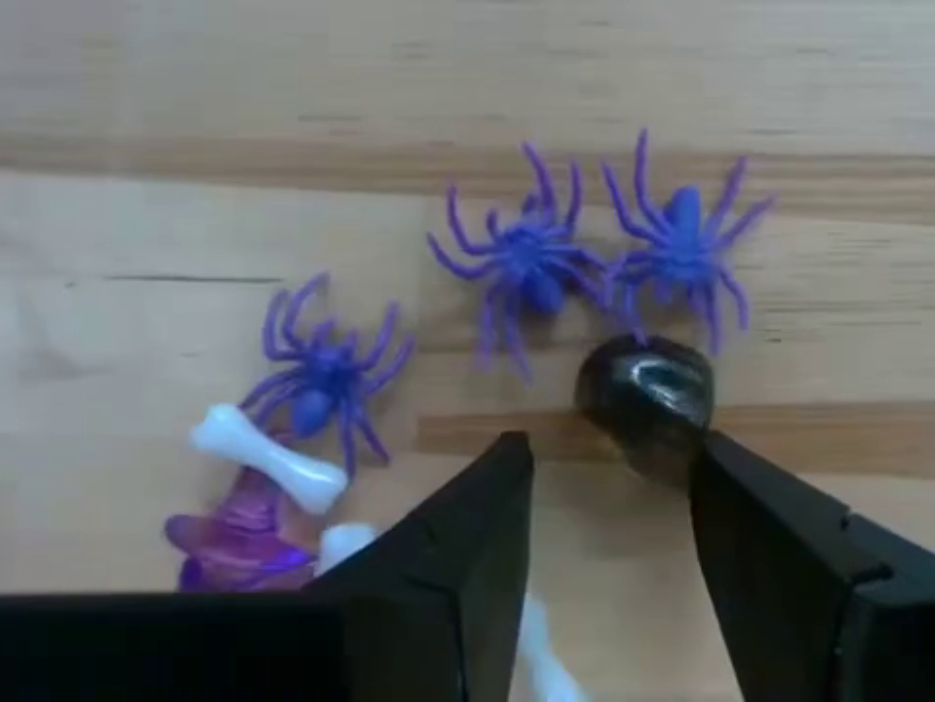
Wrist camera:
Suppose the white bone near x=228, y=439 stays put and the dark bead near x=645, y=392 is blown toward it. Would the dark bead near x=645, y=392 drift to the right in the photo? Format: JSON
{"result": "no"}
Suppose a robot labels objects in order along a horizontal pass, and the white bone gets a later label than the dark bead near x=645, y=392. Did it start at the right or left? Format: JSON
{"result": "right"}
